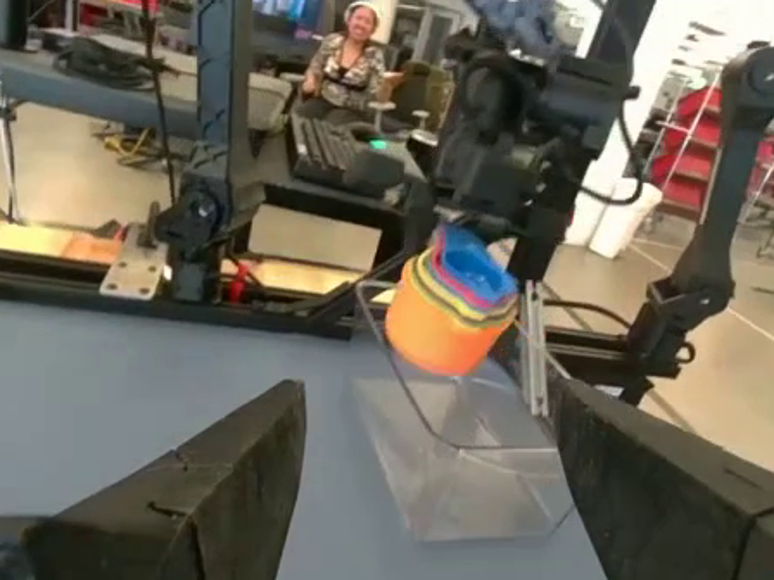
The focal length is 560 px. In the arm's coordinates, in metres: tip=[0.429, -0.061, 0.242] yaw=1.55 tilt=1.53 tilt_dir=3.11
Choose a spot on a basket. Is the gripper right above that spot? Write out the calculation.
Basket: at (472, 473)
Going straight down, the gripper lands: below the picture
Error right in the picture: about 0.088 m
Error up in the picture: about 0.191 m
Picture right, in the arm's axes = (cos(yaw), sin(yaw)) = (cos(1.55), sin(1.55)) = (0.021, 1.000)
Picture up, in the arm's axes = (-sin(yaw), cos(yaw)) = (-1.000, 0.021)
Move = error right * picture right + error up * picture up = 0.088 * (0.021, 1.000) + 0.191 * (-1.000, 0.021) = (-0.189, 0.092) m
Target = tip + move = (0.429, -0.061) + (-0.189, 0.092) = (0.240, 0.031) m
Distance to move = sqrt((-0.189)^2 + 0.092^2) = 0.210 m
Lined up (within 0.02 m)? 0.210 >= 0.02, so no
